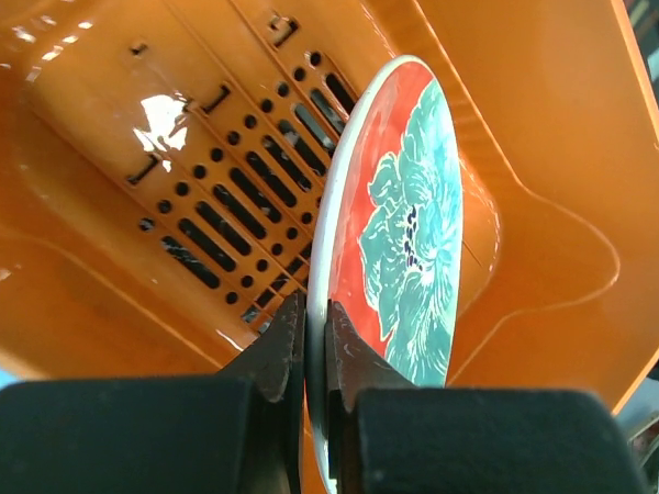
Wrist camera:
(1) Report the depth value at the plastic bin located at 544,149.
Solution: 11.7 inches.
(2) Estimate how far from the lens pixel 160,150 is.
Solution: 10.5 inches.
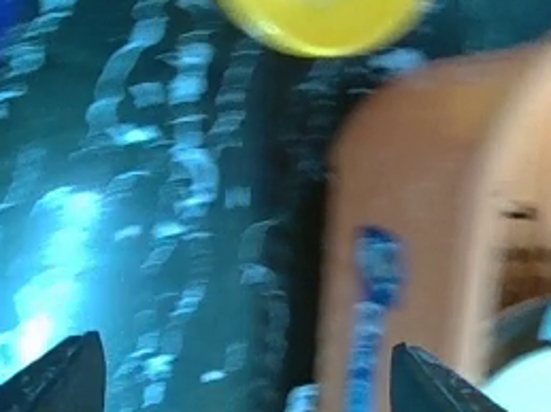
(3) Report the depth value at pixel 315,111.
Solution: 17.3 inches.
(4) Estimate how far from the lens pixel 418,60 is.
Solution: 18.0 inches.
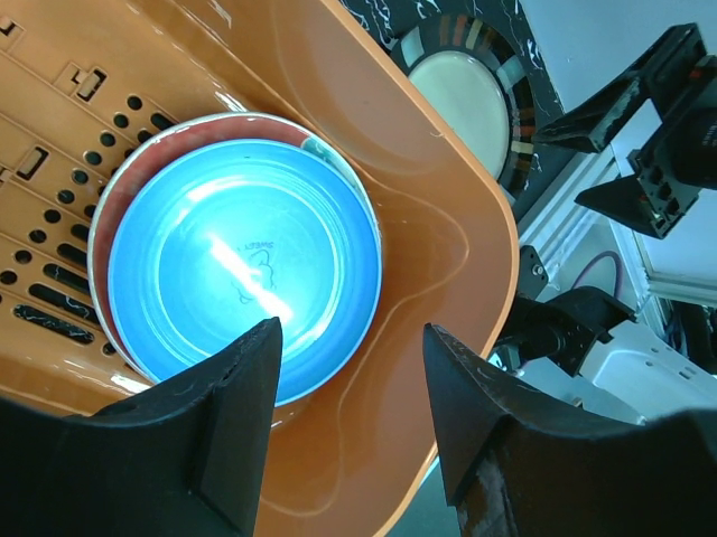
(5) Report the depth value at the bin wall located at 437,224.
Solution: 13.7 inches.
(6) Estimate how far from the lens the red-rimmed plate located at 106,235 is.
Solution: 10.9 inches.
